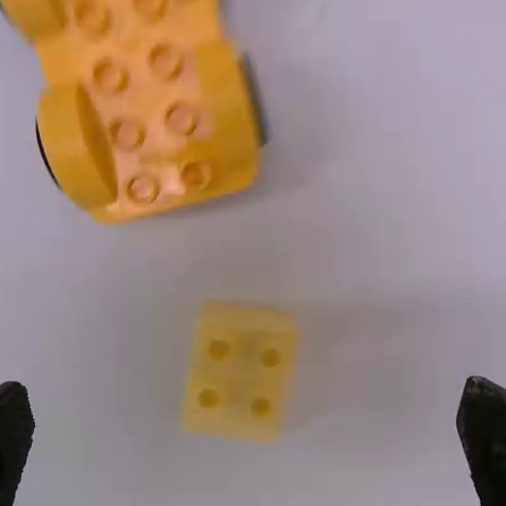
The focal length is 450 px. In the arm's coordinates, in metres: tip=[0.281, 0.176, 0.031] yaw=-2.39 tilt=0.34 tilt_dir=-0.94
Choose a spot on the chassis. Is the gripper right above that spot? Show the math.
Chassis: at (136, 112)
Where the gripper would land: (238, 333)
Gap right in the picture: about -0.027 m
Gap up in the picture: about 0.068 m
Picture right, in the arm's axes = (cos(yaw), sin(yaw)) = (cos(-2.39), sin(-2.39)) = (-0.731, -0.683)
Picture up, in the arm's axes = (-sin(yaw), cos(yaw)) = (0.683, -0.731)
Move = gap right * picture right + gap up * picture up = -0.027 * (-0.731, -0.683) + 0.068 * (0.683, -0.731) = (0.066, -0.031) m
Goal = tip + move = (0.281, 0.176) + (0.066, -0.031) = (0.347, 0.145) m
Distance to move = sqrt(0.066^2 + (-0.031)^2) = 0.073 m
Lined up (within 0.02 m)? 0.073 >= 0.02, so no
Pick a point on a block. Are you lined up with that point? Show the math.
Block: at (237, 371)
Where the gripper would land: (238, 333)
Gap right in the picture: about 0.000 m
Gap up in the picture: about -0.012 m
Picture right, in the arm's axes = (cos(yaw), sin(yaw)) = (cos(-2.39), sin(-2.39)) = (-0.731, -0.683)
Picture up, in the arm's axes = (-sin(yaw), cos(yaw)) = (0.683, -0.731)
Move = gap right * picture right + gap up * picture up = 0.000 * (-0.731, -0.683) + (-0.012) * (0.683, -0.731) = (-0.008, 0.009) m
Goal = tip + move = (0.281, 0.176) + (-0.008, 0.009) = (0.273, 0.185) m
Distance to move = sqrt((-0.008)^2 + 0.009^2) = 0.012 m
Lined up (within 0.02 m)? 0.012 < 0.02, so yes
